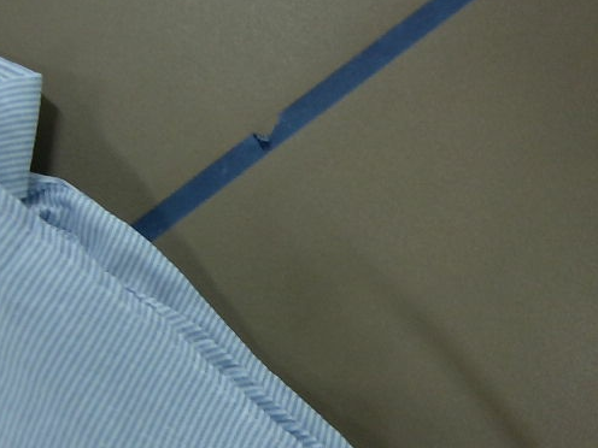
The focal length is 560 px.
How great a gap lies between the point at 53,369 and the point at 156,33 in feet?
0.42

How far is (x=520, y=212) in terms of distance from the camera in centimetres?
19.4

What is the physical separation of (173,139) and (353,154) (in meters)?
0.07

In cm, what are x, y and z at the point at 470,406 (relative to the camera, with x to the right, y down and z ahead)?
(5.7, 6.0, 18.8)

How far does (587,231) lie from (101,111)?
0.18 metres

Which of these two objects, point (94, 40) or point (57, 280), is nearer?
point (57, 280)

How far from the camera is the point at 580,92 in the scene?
0.20 m

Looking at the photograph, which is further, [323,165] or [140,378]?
[323,165]

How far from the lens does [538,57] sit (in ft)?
0.66

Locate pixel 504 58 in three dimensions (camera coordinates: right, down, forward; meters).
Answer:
(0.073, -0.059, 0.202)

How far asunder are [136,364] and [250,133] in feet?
0.29

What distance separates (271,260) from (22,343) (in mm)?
85

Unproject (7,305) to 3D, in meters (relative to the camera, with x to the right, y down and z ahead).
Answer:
(-0.092, 0.026, 0.173)

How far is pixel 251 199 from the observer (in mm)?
199

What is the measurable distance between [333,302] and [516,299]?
61 mm

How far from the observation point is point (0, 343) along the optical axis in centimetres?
17.6

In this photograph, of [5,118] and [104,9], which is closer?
[5,118]

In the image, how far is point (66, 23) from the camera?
21.4cm

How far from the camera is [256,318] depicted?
0.634 feet

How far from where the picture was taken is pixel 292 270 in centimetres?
19.3

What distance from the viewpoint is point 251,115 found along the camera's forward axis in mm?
204
